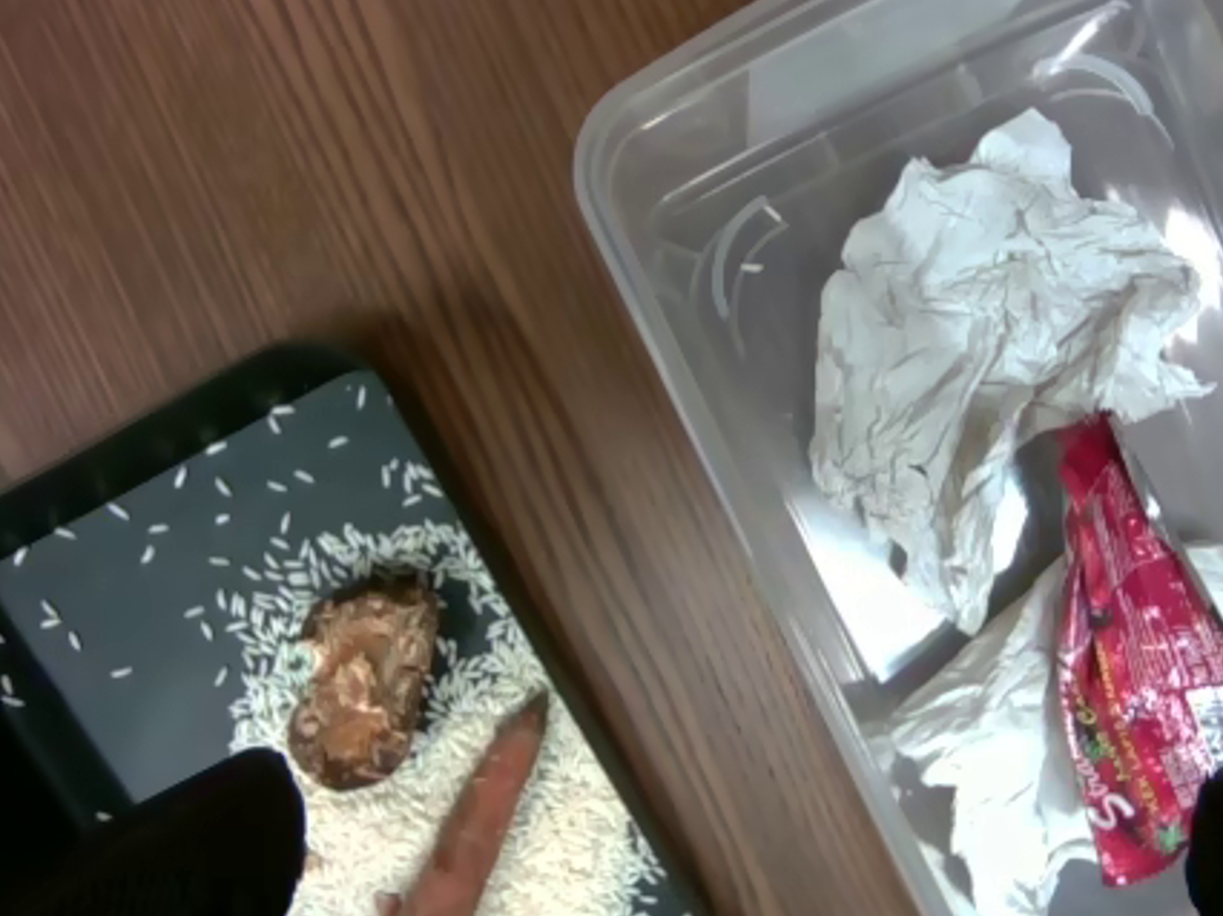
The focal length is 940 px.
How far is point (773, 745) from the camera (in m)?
0.314
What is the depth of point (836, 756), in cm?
31.5
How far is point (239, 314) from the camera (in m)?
0.290
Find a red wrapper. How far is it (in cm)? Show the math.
Location: (1164, 710)
Edge pixels: (1057, 665), (1221, 622)
Apparent size = sqrt((1221 - 1057)**2 + (665 - 622)**2) = 170 px
True size ~ 4.8 cm
Distance = focal length * true size / apparent size = 940 * 4.8 / 170 = 26.5 cm
